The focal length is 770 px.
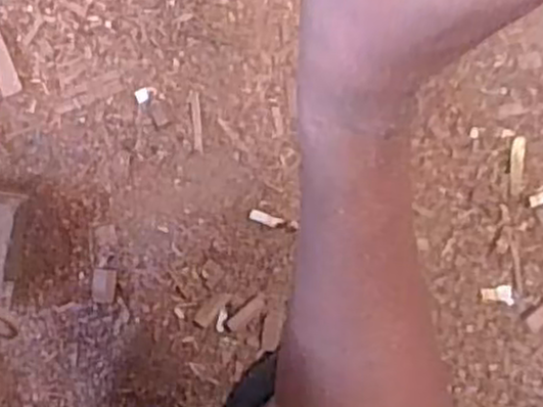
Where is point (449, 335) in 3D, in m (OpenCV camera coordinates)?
(0.168, 0.130, 0.792)

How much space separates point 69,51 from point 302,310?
1.343ft

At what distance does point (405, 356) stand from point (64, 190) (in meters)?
0.406

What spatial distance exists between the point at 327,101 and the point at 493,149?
54.6 centimetres

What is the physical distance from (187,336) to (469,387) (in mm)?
287

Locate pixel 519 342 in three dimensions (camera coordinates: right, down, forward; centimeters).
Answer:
(23.8, 13.7, 81.1)

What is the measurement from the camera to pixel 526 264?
0.808 meters

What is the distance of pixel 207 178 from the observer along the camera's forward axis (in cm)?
71.3

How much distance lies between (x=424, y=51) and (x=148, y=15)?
479mm

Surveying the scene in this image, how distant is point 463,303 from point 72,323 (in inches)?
14.98

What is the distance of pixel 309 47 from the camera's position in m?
0.271

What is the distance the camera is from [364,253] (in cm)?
32.6

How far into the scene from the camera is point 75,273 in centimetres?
67.9

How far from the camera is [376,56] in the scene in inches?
10.28

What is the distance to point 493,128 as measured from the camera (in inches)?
31.39

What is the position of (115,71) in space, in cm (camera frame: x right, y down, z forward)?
(-14.1, -11.9, 68.7)

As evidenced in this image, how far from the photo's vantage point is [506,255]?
2.630 ft

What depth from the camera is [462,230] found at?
31.20 inches
